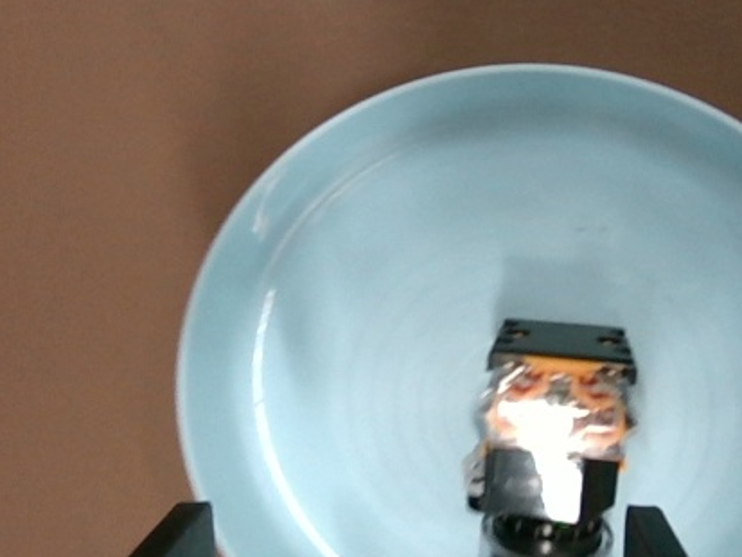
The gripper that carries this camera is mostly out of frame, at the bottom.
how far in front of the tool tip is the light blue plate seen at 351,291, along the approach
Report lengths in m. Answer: Something like 0.031 meters.
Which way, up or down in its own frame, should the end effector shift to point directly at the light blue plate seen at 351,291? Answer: Shift up.
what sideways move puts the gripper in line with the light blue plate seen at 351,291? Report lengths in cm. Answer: Something like 2.0 centimeters to the left.
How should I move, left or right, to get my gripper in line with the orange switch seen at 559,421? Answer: The orange switch seen at 559,421? right.
